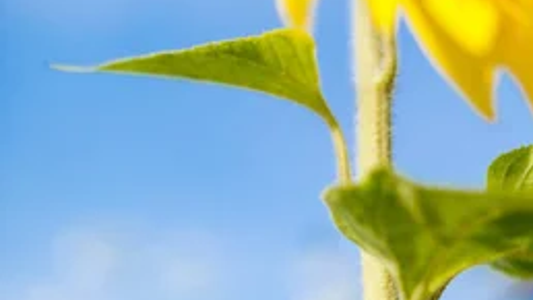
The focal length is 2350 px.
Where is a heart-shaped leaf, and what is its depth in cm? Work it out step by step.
Position in the image: (240, 67)
Endpoints: (58, 67), (317, 73)
Span in pixels = sqrt((317 - 58)^2 + (73 - 67)^2) = 259 px
Real span ≈ 6.1 cm
Distance = focal length * real span / span in pixels = 2350 * 6.1 / 259 = 55.3 cm
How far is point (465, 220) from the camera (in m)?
0.514
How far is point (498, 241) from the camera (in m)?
0.528
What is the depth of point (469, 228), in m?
0.518
